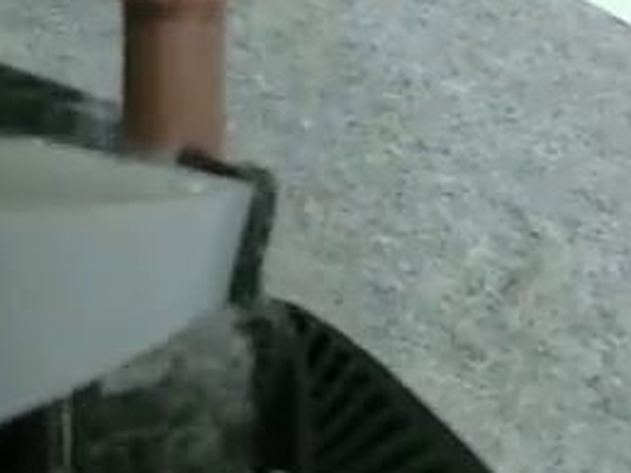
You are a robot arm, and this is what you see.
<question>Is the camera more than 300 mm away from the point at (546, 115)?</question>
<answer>Yes.</answer>
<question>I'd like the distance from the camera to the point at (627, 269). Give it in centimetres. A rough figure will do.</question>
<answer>34 cm.</answer>
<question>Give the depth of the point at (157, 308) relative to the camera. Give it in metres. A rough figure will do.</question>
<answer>0.09 m.</answer>
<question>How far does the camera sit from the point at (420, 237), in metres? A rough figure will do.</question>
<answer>0.32 m.</answer>
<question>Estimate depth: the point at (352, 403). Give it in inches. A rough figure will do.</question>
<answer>4 in.</answer>
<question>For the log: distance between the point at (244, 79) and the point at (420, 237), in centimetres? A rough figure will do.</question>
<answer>8 cm.</answer>
